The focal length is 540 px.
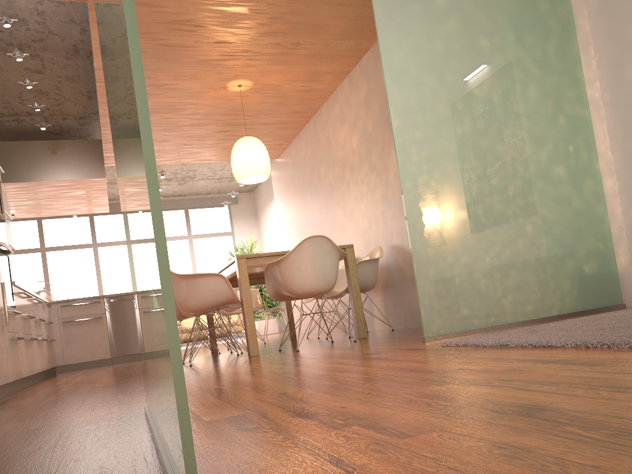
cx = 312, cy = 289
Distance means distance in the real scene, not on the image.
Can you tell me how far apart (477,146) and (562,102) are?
0.81 metres

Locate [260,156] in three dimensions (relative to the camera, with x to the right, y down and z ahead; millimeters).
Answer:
(-533, -1374, 5607)

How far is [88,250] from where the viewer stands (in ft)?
38.5

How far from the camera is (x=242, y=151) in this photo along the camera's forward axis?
5584 mm

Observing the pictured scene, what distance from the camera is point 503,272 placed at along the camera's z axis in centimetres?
341

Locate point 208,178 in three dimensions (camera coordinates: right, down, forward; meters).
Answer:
(-2.14, -2.32, 11.32)

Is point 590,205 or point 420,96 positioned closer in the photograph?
point 420,96

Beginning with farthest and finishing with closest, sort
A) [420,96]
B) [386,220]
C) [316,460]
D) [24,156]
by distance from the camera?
[24,156]
[386,220]
[420,96]
[316,460]

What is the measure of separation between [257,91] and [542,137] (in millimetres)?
3416

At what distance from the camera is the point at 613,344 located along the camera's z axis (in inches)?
71.4

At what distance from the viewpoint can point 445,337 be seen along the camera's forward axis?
3223 millimetres

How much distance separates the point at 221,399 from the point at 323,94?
519 centimetres

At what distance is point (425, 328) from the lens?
3195 millimetres

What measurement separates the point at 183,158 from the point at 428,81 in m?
5.29

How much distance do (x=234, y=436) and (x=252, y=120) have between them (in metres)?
6.13

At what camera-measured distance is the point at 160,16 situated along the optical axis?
436cm

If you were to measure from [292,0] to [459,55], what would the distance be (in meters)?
1.67

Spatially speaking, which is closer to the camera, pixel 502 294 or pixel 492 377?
pixel 492 377

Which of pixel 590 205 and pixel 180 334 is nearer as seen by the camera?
pixel 590 205

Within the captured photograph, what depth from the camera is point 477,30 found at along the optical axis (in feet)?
11.6

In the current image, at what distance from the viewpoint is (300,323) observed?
4257 millimetres

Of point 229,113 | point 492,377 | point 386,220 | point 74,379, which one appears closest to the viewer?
point 492,377

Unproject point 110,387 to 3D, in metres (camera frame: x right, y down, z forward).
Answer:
(-1.20, 0.58, 3.25)
